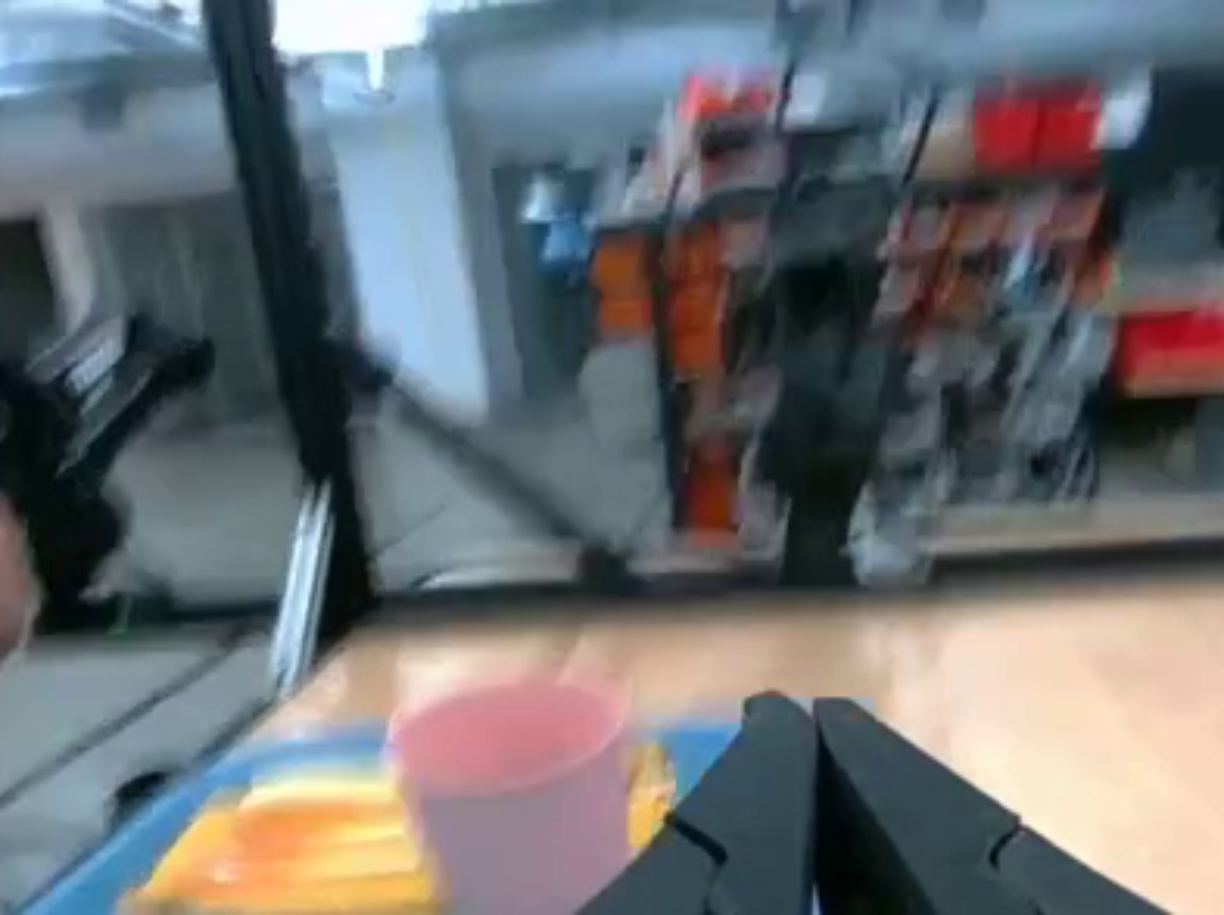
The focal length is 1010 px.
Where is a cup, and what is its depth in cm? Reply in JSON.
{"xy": [509, 748], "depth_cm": 39.0}
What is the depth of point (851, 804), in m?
0.080
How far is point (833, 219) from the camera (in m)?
0.624
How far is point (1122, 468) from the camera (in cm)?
326.4
